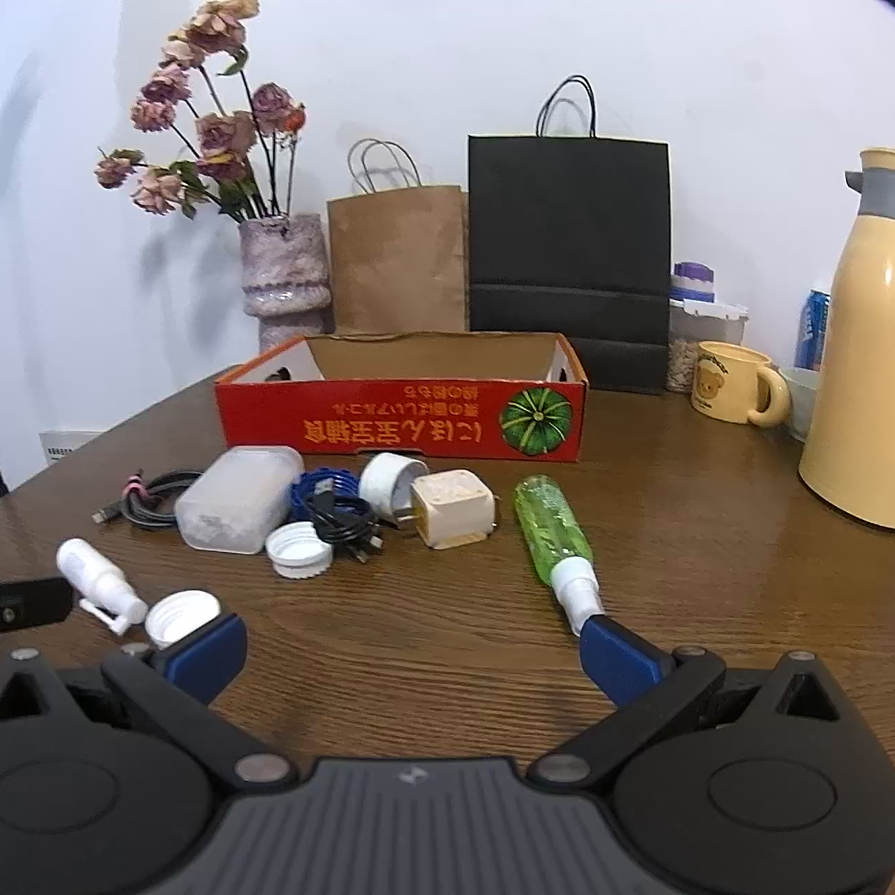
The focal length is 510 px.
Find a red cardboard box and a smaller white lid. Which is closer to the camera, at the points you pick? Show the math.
Red cardboard box: at (401, 420), depth: about 41.9 cm
Smaller white lid: at (301, 548), depth: about 29.1 cm
Depths: 29.1 < 41.9
Closer: smaller white lid
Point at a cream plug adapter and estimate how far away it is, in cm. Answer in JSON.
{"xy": [456, 517], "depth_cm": 30.4}
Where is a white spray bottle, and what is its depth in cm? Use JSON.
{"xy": [101, 586], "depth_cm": 24.9}
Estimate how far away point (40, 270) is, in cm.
88.8
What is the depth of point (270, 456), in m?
0.35
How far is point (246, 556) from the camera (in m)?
0.31
